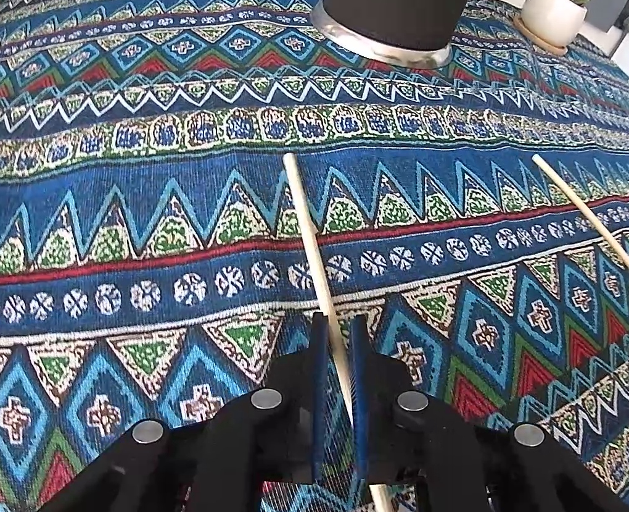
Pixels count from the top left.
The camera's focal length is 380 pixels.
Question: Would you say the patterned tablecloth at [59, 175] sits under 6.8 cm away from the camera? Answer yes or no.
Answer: no

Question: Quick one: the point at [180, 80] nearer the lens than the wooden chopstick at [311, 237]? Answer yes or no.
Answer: no

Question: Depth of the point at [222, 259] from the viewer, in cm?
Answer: Roughly 14.3 cm.

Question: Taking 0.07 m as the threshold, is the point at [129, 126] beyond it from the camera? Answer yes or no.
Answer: yes

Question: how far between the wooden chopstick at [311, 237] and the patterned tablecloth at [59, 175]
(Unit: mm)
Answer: approx 122 mm

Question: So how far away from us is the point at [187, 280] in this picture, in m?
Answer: 0.136 m or so.

